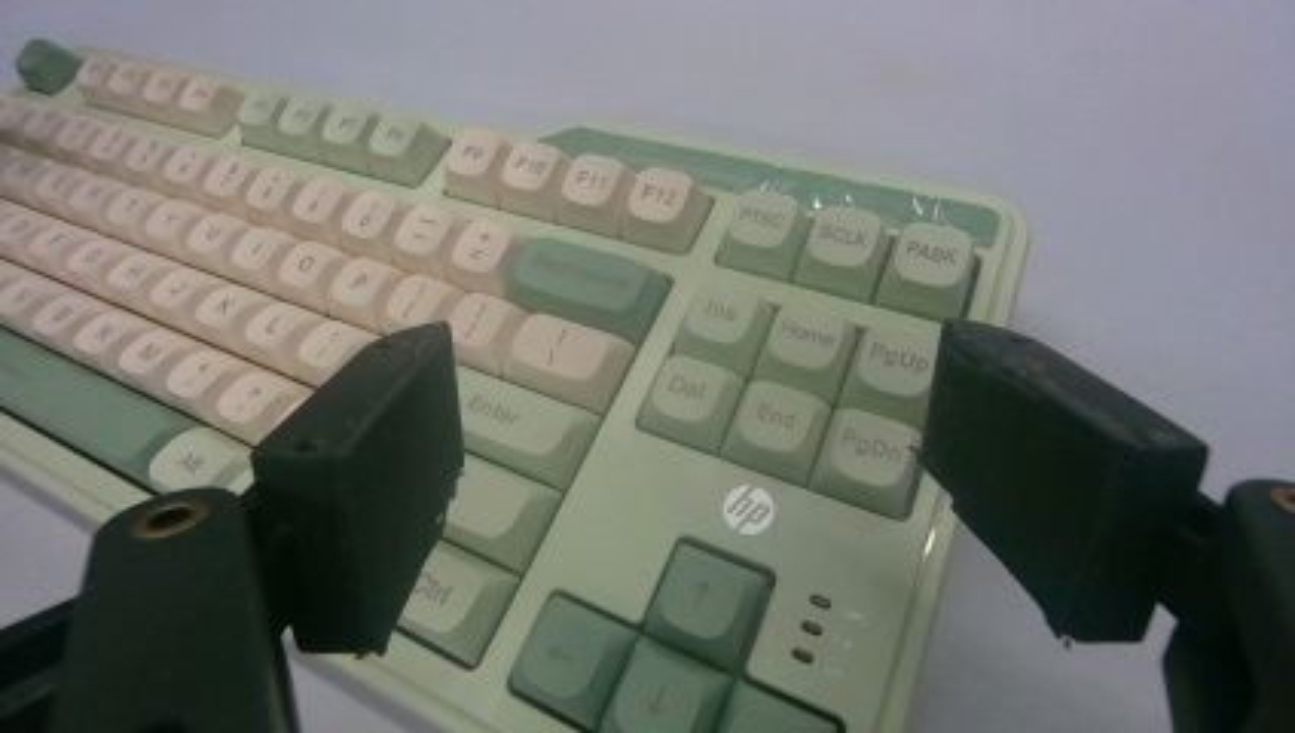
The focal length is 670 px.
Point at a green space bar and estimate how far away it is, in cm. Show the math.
Location: (93, 413)
Edges: (66, 444), (100, 376)
Size in pixels = sqrt((100 - 66)^2 + (444 - 376)^2) = 76 px
Physical size: about 1.8 cm
Depth = focal length * physical size / size in pixels = 670 * 1.8 / 76 = 15.9 cm
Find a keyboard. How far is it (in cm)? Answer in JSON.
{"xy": [694, 291], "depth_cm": 15.4}
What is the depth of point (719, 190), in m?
0.167
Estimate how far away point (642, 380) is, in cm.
14.5
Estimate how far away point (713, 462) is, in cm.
13.4
